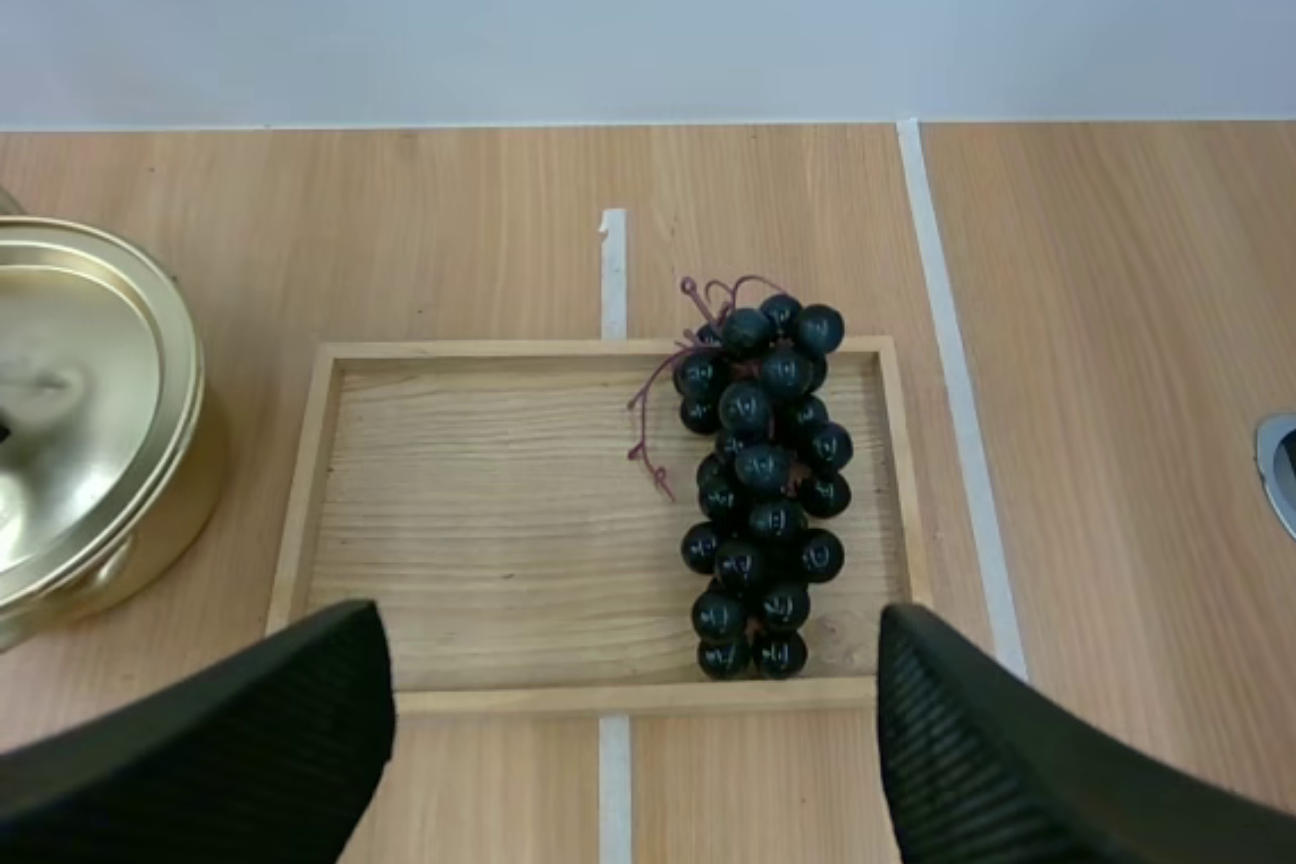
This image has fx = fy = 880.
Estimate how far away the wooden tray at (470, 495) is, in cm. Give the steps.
Actual size ≈ 15.8 cm
Opposite edges: (596, 340), (598, 710)
Size in the image = √((598 - 596)² + (710 - 340)²) = 370 px
Distance = focal length × actual size / size in the image = 880 × 15.8 / 370 = 37.6 cm
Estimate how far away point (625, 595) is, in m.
0.364
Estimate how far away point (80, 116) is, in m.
0.456
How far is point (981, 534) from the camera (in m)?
0.391
